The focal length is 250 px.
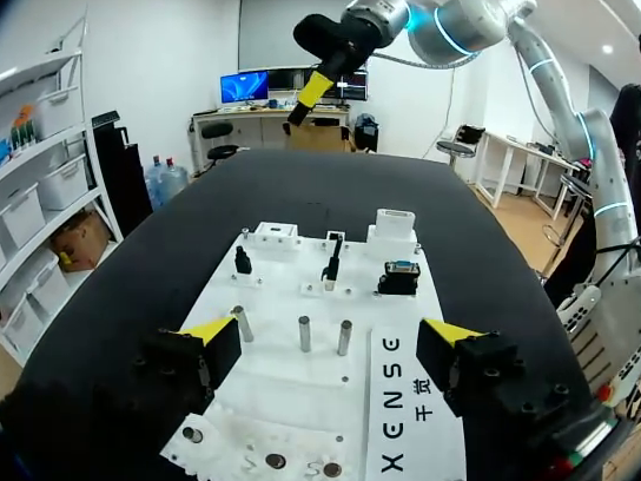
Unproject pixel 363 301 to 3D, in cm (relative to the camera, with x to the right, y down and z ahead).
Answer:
(4.3, 6.2, 24.4)

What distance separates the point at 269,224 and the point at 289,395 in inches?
8.64

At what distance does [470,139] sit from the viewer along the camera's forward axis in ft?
5.370

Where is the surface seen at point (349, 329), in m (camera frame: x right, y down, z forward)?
(0.020, 0.062, 0.166)

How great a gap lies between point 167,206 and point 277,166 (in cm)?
30.2

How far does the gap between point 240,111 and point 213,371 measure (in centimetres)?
259.0

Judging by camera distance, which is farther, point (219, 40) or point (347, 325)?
point (219, 40)

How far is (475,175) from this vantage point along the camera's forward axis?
91.91 inches

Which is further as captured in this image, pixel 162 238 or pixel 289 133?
pixel 289 133

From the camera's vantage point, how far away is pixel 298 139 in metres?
1.631

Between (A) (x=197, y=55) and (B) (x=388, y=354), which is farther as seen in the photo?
(A) (x=197, y=55)

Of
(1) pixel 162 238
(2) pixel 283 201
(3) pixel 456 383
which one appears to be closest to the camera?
(3) pixel 456 383

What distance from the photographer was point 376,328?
0.213 meters

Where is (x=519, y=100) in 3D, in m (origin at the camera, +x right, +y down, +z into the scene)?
(2.041, -1.417, 1.628)

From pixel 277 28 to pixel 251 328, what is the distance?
334.6cm

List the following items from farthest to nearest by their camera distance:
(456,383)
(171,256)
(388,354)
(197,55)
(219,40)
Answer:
(219,40), (197,55), (171,256), (388,354), (456,383)

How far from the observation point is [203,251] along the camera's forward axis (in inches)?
12.40

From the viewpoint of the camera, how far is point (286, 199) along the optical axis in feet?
1.486

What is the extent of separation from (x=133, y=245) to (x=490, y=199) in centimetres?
278.6

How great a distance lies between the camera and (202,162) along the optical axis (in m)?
2.409

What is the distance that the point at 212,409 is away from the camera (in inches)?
5.34

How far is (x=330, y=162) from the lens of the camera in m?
0.666

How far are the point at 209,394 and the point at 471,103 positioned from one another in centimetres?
298.1
